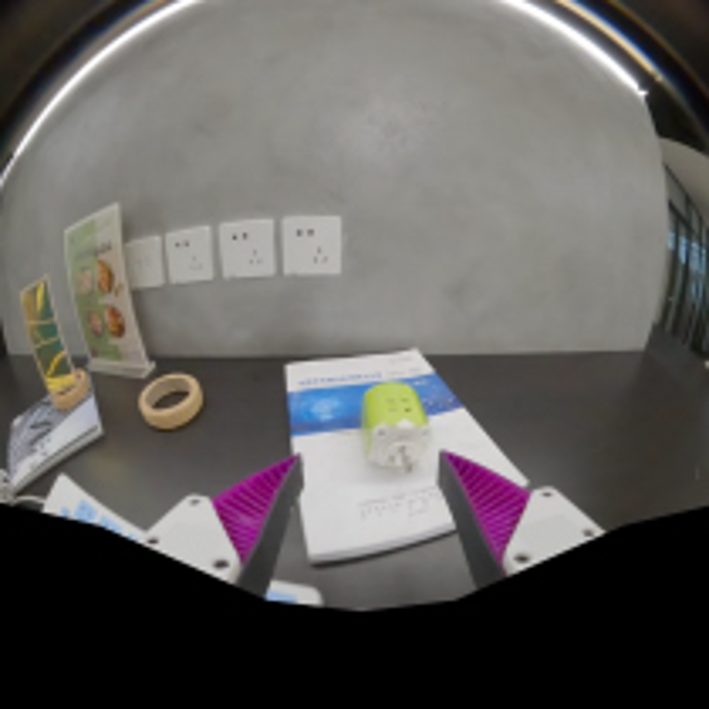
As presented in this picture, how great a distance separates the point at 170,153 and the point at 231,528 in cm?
51.4

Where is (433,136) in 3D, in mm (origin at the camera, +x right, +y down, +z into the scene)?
(116, -322, 338)

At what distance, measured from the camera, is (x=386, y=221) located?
40.1 cm

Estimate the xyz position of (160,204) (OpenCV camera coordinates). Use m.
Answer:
(-0.321, -0.241, 0.355)

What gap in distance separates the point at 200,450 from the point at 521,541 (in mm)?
343

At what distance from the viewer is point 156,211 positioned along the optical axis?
14.17 inches

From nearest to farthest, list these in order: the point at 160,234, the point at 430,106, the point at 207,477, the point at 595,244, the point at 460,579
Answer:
the point at 460,579, the point at 207,477, the point at 430,106, the point at 160,234, the point at 595,244

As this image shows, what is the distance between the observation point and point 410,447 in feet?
0.85

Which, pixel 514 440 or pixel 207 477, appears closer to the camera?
pixel 207 477

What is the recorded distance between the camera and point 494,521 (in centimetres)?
8.4

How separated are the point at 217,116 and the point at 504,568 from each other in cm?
54.9

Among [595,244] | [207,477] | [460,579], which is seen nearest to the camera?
[460,579]

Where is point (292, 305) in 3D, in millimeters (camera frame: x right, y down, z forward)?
(-99, -77, 457)

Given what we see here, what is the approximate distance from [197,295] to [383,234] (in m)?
0.32

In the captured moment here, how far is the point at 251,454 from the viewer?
312mm

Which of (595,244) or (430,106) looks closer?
(430,106)

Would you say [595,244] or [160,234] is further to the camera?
[595,244]

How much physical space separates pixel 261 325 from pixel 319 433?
0.764 ft

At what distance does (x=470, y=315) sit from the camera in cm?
47.9

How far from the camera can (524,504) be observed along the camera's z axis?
0.283 feet

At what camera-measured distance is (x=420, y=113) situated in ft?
1.04

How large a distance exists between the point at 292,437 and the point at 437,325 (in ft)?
1.00

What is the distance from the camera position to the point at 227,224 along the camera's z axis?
385 mm
